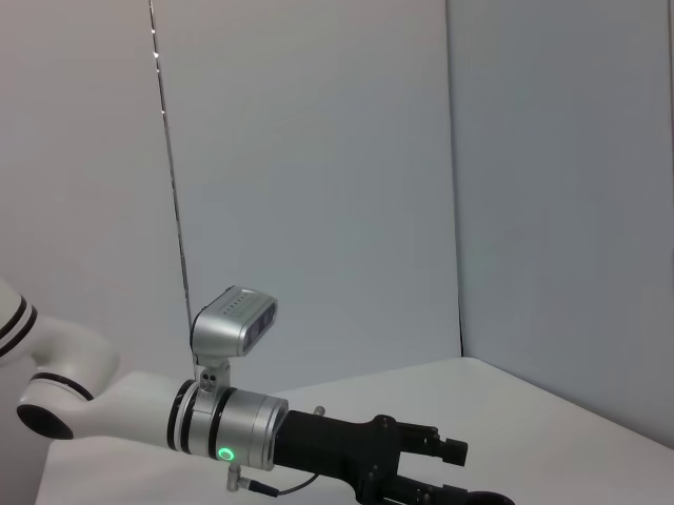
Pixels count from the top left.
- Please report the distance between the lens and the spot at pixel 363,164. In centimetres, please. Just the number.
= 87.9
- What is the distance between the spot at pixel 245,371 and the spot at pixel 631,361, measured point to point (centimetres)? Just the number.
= 47.5
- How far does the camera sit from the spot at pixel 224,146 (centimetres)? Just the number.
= 80.8
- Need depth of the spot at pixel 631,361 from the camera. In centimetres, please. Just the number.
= 67.9
